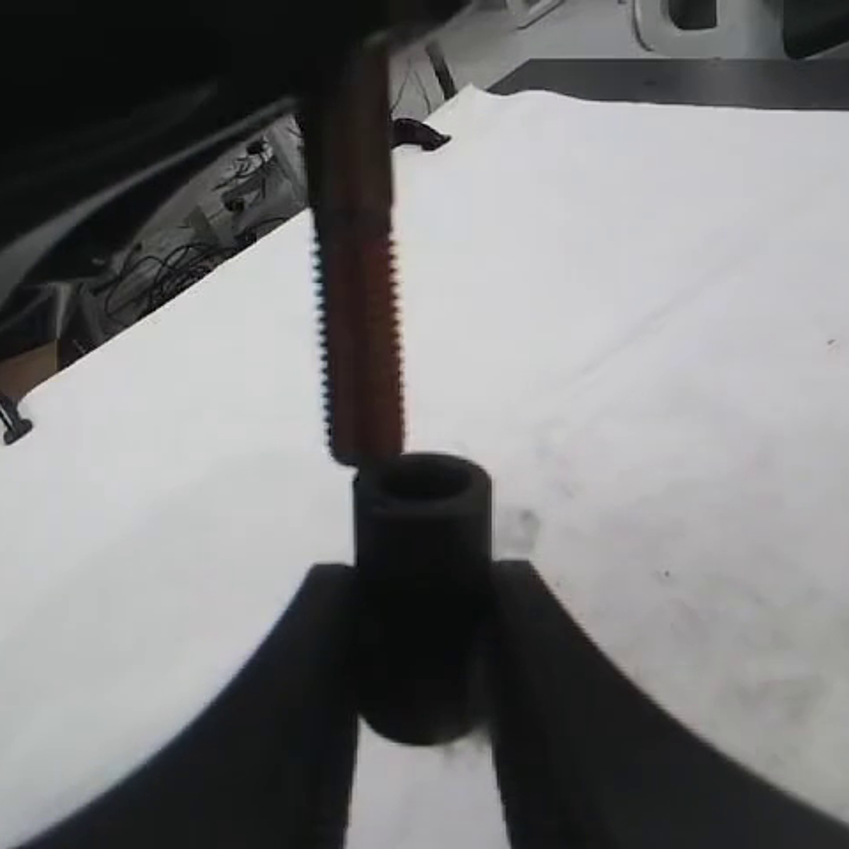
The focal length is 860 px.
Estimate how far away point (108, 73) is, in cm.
8.9
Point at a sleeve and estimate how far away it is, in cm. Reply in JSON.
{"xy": [418, 619], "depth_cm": 10.4}
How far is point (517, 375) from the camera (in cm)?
44.2
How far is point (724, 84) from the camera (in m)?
0.608
